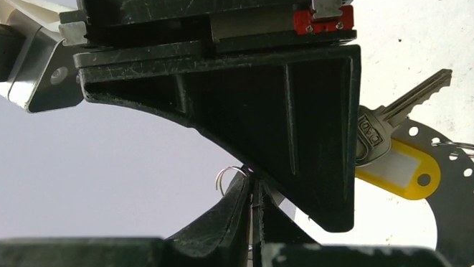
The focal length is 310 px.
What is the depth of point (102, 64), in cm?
10.4
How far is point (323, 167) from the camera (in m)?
0.122
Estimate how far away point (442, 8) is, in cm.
45.2
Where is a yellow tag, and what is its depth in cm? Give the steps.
Pixel: (403, 172)
Opposite edges: (391, 191), (410, 146)
Apparent size = sqrt((410 - 391)**2 + (191 - 146)**2) = 49 px
True size ~ 2.1 cm
Distance = focal length * true size / apparent size = 310 * 2.1 / 49 = 13.3 cm
